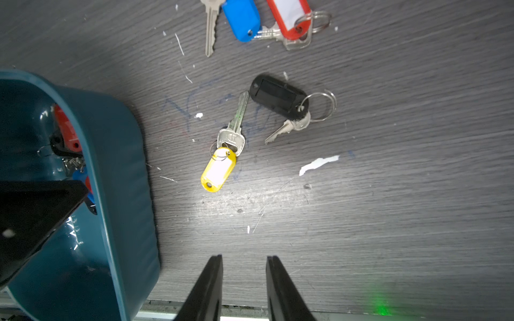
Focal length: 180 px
Operator: Considering only the vertical axis of the image, is the red-tagged key at 288,10 down or up from the yellow tag?
Robot: Up.
Operator: In the camera's frame, what displacement brings the black-tagged key at 281,97 to where the red-tagged key at 288,10 is? Give left/right, up/down and forward/back.
Robot: Right: 0.002 m; up: 0.051 m; back: 0.015 m.
Operator: From the gripper, is the yellow tag toward the left or right edge of the image?
Robot: Left.
